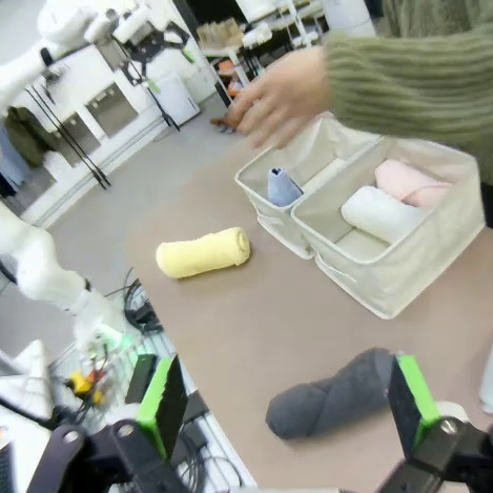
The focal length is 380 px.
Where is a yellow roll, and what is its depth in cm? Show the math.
Pixel: (221, 249)
Edge pixels: (200, 238), (207, 271)
Size in the image = sqrt((207 - 200)^2 + (271 - 238)^2) = 34 px
Physical size ≈ 7.5 cm
Distance from the camera = focal length * physical size / size in the image = 380 * 7.5 / 34 = 83.8 cm
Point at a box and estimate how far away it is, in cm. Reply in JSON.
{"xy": [382, 273], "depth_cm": 53.8}
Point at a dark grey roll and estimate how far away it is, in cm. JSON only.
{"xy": [312, 409], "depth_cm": 49.2}
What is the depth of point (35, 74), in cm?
60.7
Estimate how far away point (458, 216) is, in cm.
57.6
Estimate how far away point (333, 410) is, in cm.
48.6
